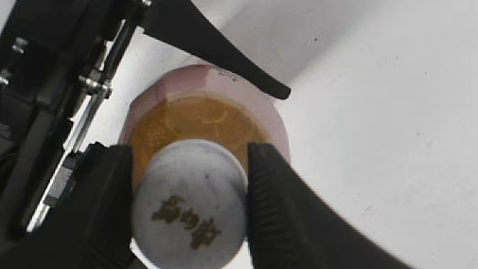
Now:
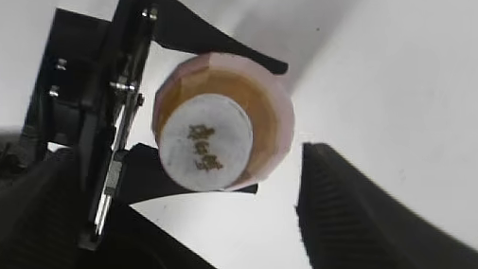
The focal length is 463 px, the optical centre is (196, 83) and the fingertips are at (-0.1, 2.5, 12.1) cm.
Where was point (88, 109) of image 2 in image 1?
[44, 107]
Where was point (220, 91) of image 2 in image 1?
[213, 133]
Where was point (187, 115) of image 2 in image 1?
[171, 175]
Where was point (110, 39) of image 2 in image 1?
[87, 22]
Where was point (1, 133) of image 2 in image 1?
out of view
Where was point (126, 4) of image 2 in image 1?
out of view
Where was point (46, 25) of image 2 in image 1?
[6, 9]
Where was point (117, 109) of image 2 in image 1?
[80, 102]
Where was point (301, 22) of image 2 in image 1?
[301, 26]
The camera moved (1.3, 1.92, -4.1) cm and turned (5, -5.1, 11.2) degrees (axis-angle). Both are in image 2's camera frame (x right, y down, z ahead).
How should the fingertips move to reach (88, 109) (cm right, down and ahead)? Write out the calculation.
In image 1: (44, 107)
Lens distortion: small
With the camera's turn undone = (44, 107) rotated by (-5, 5.1, -11.2) degrees = (98, 171)
Parallax in y = 171 - 109 = 62 px
Pixels from centre = 171 - 83 = 88 px
Depth = (focal length * move down - pixels from centre * move ahead) / parallax = (463 * 1.92 - 88 * (-4.1)) / 62 = (888.96 - (-360.8)) / 62 = 1249.76 / 62 = 20.2 cm
Right of the camera = (x - centre x) * depth / focal length = (88 - 196) * 20.2 / 463 = -4.7 cm
Down from the camera = (y - centre y) * depth / focal length = (109 - 83) * 20.2 / 463 = 1.1 cm
Offset = (right, down, depth) - fingertips = (-4.7, 1.1, 20.2) - (-0.1, 2.5, 12.1) = (-4.6, -1.4, 8.1) cm
Between the fingers? no
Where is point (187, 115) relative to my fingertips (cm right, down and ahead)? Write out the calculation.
In image 1: (171, 175)
Lens distortion: small
With the camera's turn undone = (171, 175) rotated by (-5, 5.1, -11.2) degrees = (235, 217)
Parallax in y = 217 - 115 = 102 px
Pixels from centre = 217 - 83 = 134 px
Depth = (focal length * move down - pixels from centre * move ahead) / parallax = (463 * 1.92 - 134 * (-4.1)) / 102 = (888.96 - (-549.4)) / 102 = 1438.36 / 102 = 14.1 cm
Right of the camera = (x - centre x) * depth / focal length = (187 - 196) * 14.1 / 463 = -0.3 cm
Down from the camera = (y - centre y) * depth / focal length = (115 - 83) * 14.1 / 463 = 1.0 cm
Offset = (right, down, depth) - fingertips = (-0.3, 1.0, 14.1) - (-0.1, 2.5, 12.1) = (-0.2, -1.5, 2.0) cm
Between the fingers? no
